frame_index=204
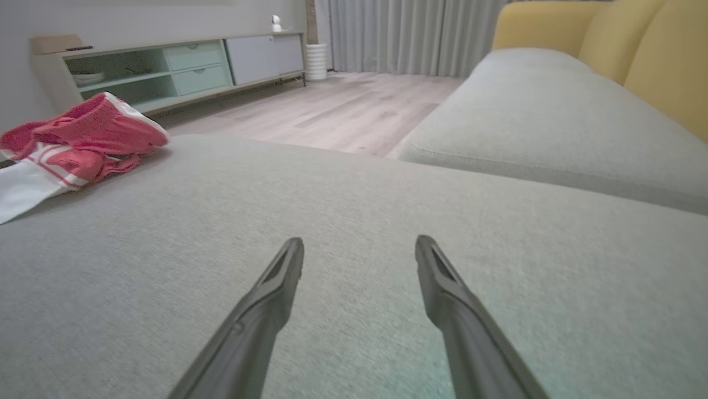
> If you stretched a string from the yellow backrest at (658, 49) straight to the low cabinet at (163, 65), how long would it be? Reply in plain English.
Approximately 243.2 centimetres.
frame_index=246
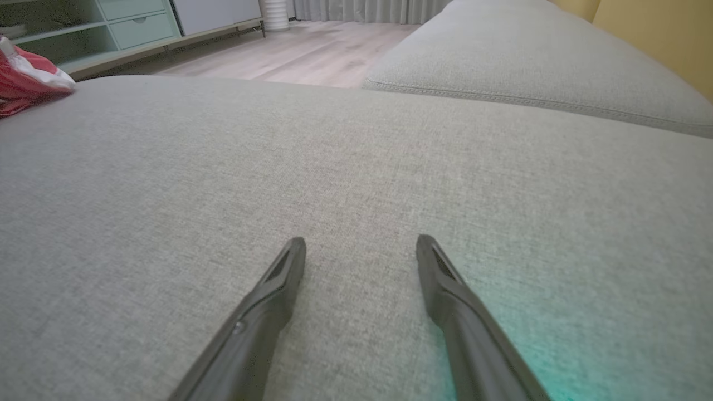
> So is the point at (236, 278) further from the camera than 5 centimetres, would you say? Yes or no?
yes
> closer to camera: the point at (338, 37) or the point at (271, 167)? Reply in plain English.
That's the point at (271, 167).
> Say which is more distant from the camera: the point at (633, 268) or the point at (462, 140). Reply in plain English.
Looks like the point at (462, 140).
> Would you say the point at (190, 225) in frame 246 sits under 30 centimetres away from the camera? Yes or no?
yes
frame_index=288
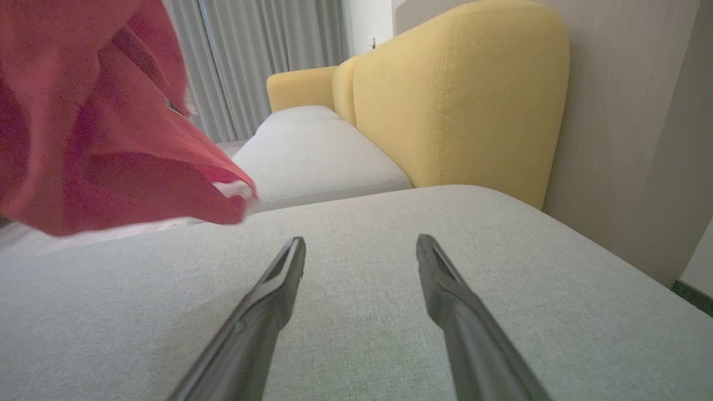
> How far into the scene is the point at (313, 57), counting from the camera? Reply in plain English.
348.9 centimetres from the camera.
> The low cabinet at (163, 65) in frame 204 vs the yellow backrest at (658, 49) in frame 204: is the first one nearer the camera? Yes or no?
no
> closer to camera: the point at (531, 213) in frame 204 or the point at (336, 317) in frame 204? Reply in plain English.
The point at (336, 317) in frame 204 is closest.
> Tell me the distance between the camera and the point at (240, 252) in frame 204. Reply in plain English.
Depth: 20.5 centimetres.
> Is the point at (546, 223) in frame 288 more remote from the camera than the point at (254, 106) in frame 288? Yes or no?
no
